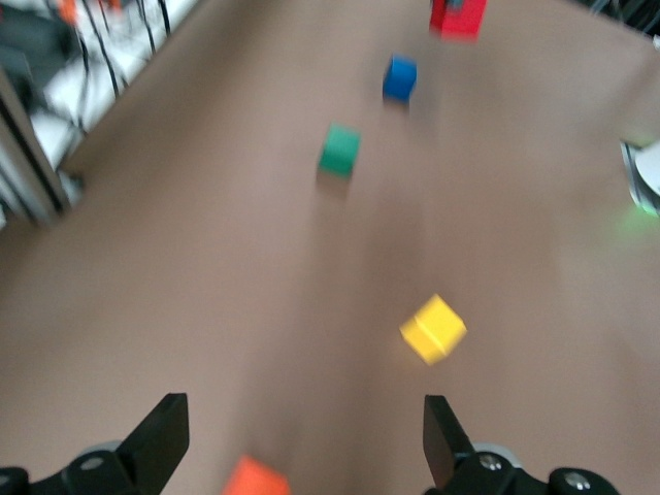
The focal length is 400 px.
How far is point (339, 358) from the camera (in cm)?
48.7
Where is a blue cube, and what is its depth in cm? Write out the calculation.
Location: (399, 81)
Endpoints: (385, 73), (415, 83)
Apparent span = sqrt((415 - 385)^2 + (83 - 73)^2) = 32 px
Physical span ≈ 5.7 cm
Distance from the camera = focal length * physical span / apparent span = 400 * 5.7 / 32 = 71.2 cm
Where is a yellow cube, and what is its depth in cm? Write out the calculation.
Location: (436, 329)
Endpoints: (415, 349), (454, 312)
Apparent span = sqrt((454 - 415)^2 + (349 - 312)^2) = 54 px
Physical span ≈ 6.9 cm
Distance from the camera = focal length * physical span / apparent span = 400 * 6.9 / 54 = 51.1 cm
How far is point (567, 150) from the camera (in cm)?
85.0
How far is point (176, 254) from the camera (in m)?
0.496
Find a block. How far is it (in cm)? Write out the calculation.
Location: (342, 139)
Endpoints: (333, 172), (347, 128)
Apparent span = sqrt((347 - 333)^2 + (172 - 128)^2) = 46 px
Physical span ≈ 7.3 cm
Distance from the camera = focal length * physical span / apparent span = 400 * 7.3 / 46 = 63.5 cm
